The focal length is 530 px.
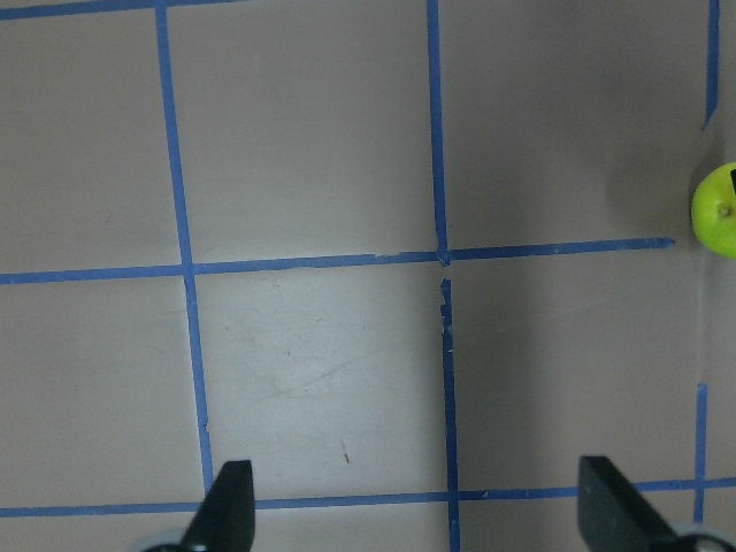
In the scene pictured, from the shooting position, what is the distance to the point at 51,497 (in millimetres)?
532

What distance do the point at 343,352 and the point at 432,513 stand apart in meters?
0.185

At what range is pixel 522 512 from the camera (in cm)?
52.5

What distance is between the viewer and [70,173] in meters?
0.488

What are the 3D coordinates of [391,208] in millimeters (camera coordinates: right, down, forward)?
(19, -64, 487)

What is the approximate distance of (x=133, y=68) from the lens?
1.555ft

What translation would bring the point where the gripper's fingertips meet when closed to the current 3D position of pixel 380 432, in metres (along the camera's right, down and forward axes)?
(-0.004, 0.092, 0.356)

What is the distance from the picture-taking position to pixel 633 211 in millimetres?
483

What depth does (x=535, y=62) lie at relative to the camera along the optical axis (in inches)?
18.40

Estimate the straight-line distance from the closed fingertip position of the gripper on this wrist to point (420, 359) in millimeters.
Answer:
348

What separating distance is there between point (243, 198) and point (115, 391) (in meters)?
0.226

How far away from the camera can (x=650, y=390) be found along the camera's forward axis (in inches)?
19.91

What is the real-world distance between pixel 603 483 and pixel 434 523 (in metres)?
0.445

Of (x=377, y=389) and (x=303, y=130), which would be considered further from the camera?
(x=377, y=389)

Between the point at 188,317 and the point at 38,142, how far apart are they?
208 mm

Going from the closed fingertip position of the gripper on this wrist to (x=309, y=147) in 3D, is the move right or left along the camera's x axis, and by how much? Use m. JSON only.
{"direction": "left", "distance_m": 0.068}

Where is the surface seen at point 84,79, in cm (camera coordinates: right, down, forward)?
(-25.6, -17.8, 47.6)

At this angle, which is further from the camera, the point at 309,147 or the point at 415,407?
the point at 415,407

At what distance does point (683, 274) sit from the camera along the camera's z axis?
19.31 inches

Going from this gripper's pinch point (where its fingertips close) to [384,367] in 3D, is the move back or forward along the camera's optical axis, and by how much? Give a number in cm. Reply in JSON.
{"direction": "forward", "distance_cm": 34.7}

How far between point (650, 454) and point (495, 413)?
0.157m

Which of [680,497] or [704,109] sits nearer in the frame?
[704,109]

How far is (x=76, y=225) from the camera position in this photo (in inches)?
19.45

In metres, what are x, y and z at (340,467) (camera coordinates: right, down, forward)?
(-0.029, 0.185, 0.522)

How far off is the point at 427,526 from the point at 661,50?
0.492 m
